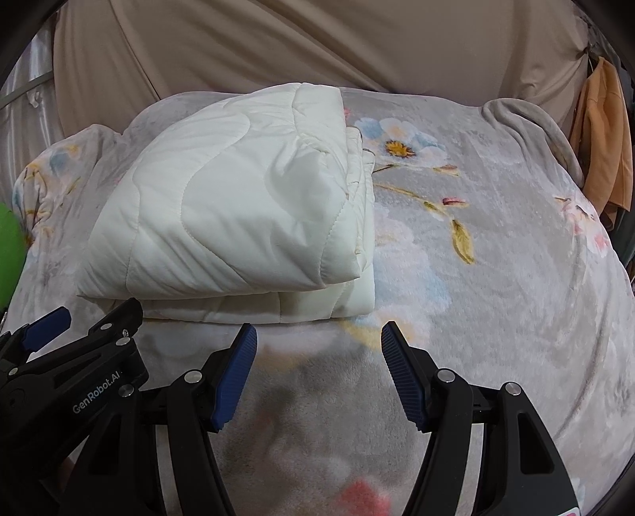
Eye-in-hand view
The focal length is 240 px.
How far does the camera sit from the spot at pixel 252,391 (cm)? Roughly 15.5 centimetres
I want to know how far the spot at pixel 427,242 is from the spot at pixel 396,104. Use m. Roughly 0.399 metres
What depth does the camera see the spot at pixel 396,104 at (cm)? Roughly 44.6 centimetres
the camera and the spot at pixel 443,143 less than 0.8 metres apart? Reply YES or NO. YES
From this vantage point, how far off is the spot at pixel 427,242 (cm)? Roughly 24.1 centimetres
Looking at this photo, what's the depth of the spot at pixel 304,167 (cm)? Roughly 11.9 centimetres
